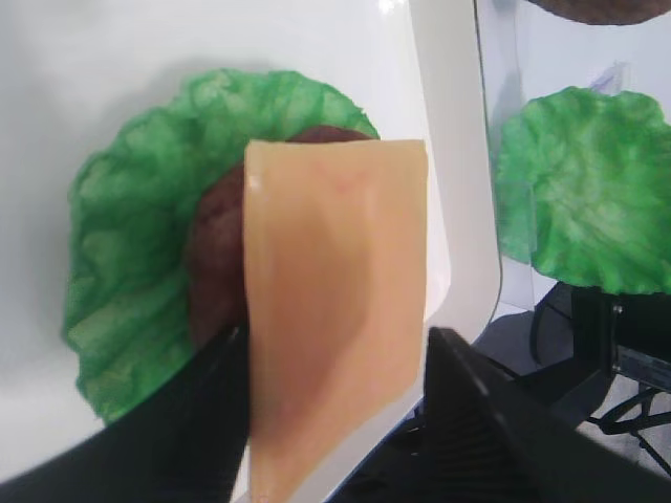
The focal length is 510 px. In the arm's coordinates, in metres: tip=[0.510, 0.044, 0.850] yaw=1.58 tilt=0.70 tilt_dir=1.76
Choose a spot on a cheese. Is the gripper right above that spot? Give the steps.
Cheese: pixel (336, 262)
Spot straight below the gripper: (315, 332)
Error right in the image ≈ 0.009 m
Error up in the image ≈ 0.015 m
Image right, in the arm's axes = (cos(yaw), sin(yaw)) = (cos(1.58), sin(1.58)) = (-0.009, 1.000)
Image up, in the arm's axes = (-sin(yaw), cos(yaw)) = (-1.000, -0.009)
Move = error right · image right + error up · image up = 0.009 · (-0.009, 1.000) + 0.015 · (-1.000, -0.009) = (-0.015, 0.009) m
New position = tip + move = (0.510, 0.044) + (-0.015, 0.009) = (0.495, 0.053) m
Length of the move = √((-0.015)² + 0.009²) = 0.017 m
Lined up (within 0.02 m)? 0.017 < 0.02, so yes
